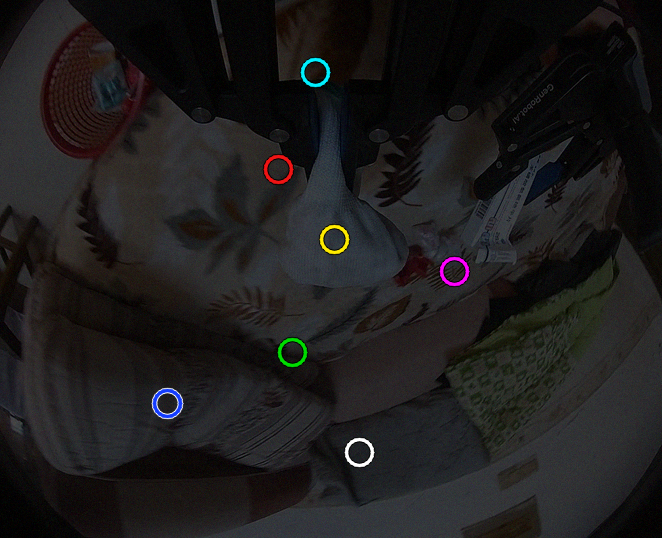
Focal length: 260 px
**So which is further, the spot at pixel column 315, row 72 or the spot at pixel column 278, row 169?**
spot at pixel column 278, row 169

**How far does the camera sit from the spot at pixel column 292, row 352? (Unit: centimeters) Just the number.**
60.5

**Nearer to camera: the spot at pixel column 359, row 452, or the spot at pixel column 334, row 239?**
spot at pixel column 334, row 239

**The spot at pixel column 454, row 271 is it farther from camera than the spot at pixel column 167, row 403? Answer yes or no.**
Yes

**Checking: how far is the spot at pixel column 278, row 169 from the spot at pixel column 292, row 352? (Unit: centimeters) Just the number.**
50.5

